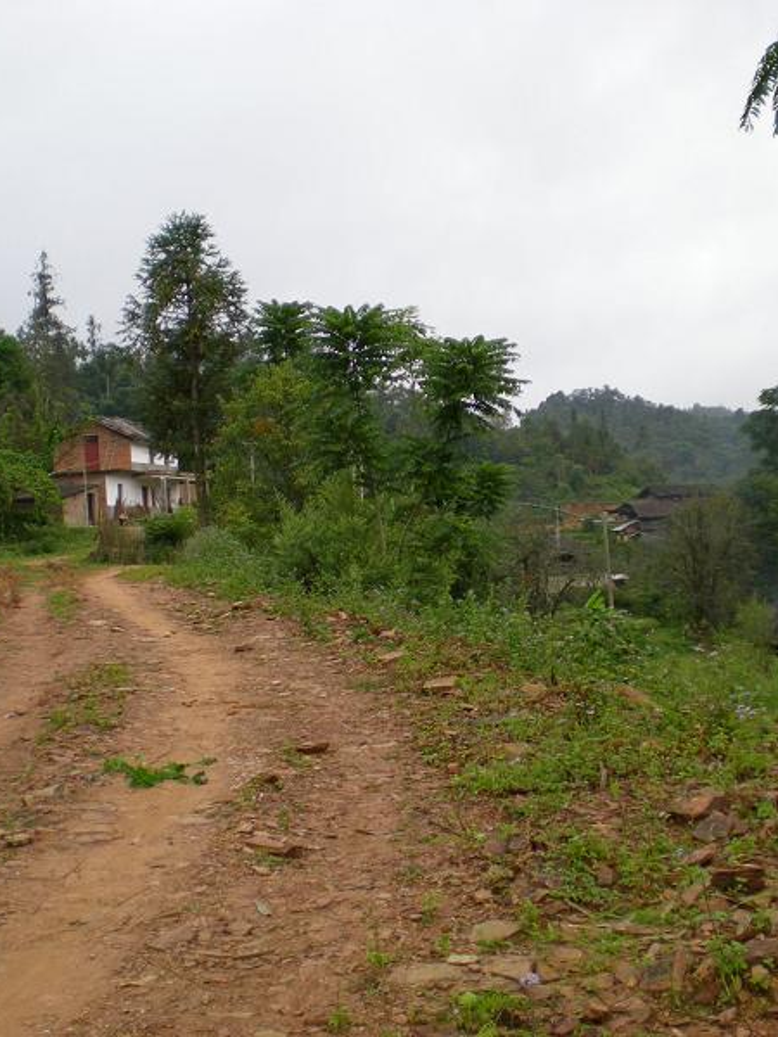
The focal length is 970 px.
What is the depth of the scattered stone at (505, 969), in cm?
383.8
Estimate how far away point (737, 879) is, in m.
4.312
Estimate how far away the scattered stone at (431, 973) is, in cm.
385.4
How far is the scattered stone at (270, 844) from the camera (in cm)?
531.2
